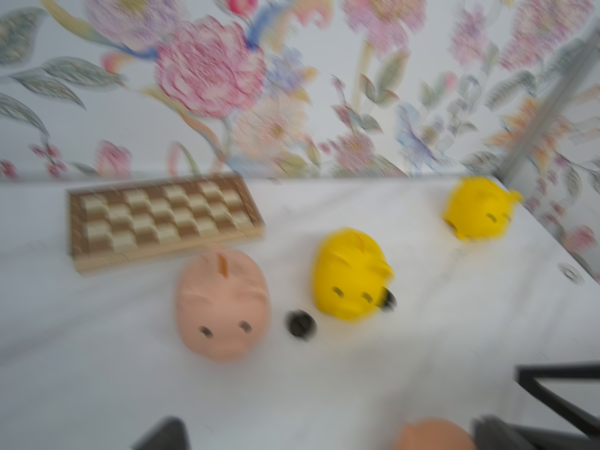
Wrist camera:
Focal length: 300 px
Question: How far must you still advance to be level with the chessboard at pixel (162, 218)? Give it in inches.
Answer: 13.6 inches forward.

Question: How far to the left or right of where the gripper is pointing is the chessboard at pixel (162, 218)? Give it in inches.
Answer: My estimate is 9.4 inches left.

